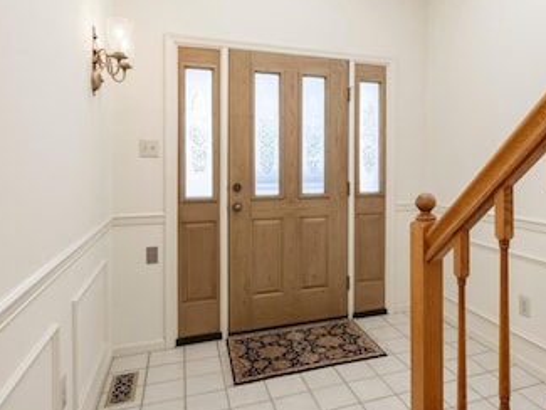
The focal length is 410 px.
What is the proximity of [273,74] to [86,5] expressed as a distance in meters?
1.30

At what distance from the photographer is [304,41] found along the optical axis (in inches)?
120

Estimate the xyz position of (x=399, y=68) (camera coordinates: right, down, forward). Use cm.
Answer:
(105, -114, 320)

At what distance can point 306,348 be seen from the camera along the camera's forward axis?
2.88 metres

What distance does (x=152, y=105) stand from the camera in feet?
9.65

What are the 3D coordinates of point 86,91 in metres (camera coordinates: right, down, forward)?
(-0.82, -0.54, 2.11)

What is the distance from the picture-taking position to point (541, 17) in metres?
1.98

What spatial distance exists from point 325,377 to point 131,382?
1087 mm

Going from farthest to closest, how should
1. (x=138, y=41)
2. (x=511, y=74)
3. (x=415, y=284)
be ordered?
(x=138, y=41)
(x=511, y=74)
(x=415, y=284)

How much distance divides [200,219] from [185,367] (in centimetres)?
93

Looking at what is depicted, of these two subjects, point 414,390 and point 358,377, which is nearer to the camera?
point 414,390

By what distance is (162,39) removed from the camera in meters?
2.90

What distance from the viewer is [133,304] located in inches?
120

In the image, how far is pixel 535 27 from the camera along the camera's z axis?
2032 millimetres

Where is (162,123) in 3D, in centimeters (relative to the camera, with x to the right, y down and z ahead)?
(-70, -56, 297)

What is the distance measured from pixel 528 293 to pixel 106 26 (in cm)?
282

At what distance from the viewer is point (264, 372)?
2623mm

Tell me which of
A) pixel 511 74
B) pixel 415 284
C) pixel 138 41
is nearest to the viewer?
pixel 415 284

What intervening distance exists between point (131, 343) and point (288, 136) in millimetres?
1708

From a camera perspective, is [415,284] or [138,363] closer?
[415,284]

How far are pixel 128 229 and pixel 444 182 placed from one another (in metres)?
2.26

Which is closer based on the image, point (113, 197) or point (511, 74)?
point (511, 74)

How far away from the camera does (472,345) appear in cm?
270
